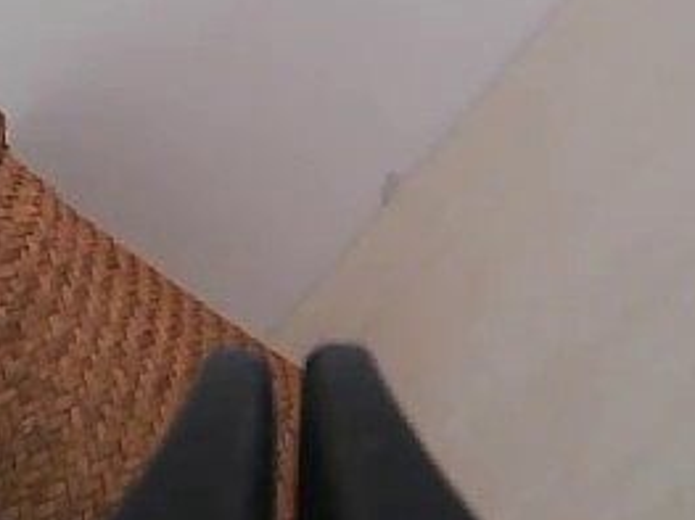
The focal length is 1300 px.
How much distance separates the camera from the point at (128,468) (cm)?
approx. 54.4 cm
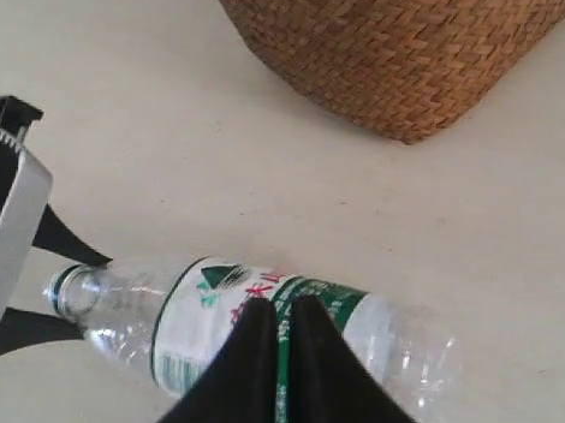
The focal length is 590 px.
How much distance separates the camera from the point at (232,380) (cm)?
approx. 8.5 cm
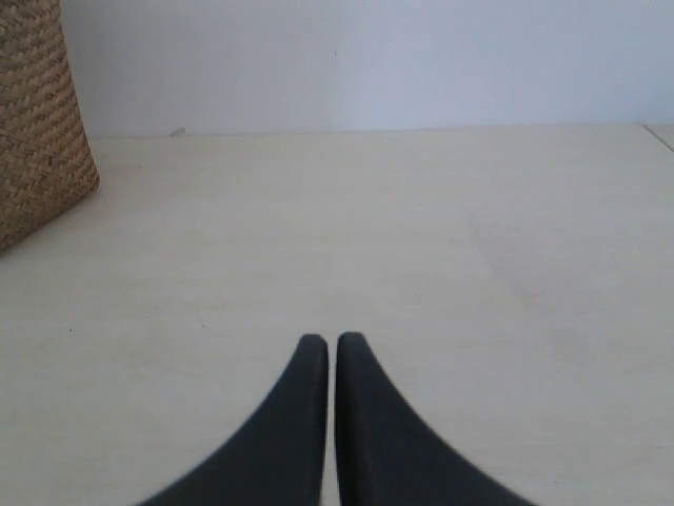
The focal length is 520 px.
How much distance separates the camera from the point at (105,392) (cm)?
approx. 34.5 cm
